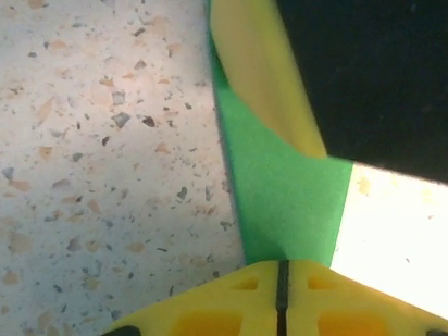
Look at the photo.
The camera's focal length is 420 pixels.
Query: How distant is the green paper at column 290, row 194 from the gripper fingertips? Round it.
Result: The fingertips are 2 centimeters from the green paper at column 290, row 194.
